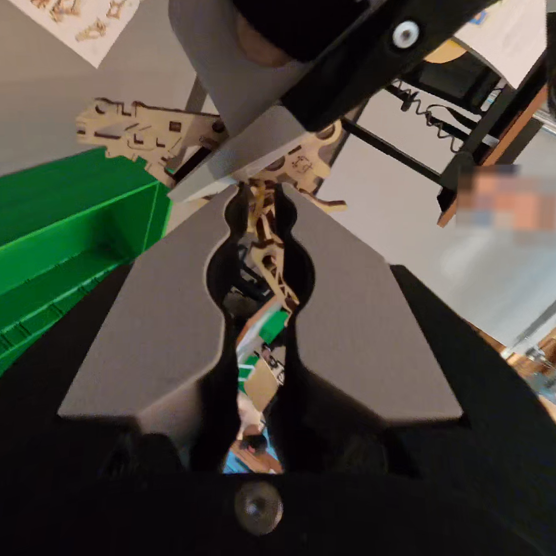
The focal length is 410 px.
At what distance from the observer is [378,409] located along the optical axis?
0.224ft

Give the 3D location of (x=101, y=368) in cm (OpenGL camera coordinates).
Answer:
(-3.1, -1.5, -7.2)

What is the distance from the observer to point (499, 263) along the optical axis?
4537mm

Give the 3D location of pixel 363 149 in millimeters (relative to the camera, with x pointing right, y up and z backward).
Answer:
(994, 1532, -4622)

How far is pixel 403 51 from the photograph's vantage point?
0.320ft

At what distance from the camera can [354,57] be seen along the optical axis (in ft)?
0.339

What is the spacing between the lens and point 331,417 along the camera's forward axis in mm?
74

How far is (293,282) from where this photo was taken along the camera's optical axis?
10.9 centimetres

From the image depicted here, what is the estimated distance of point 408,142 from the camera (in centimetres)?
428.5

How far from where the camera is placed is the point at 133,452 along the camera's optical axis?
0.063 m

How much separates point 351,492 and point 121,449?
0.108ft

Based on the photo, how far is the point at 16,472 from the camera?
5.9 centimetres

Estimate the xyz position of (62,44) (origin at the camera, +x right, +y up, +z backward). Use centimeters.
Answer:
(-21.4, 23.3, -36.8)
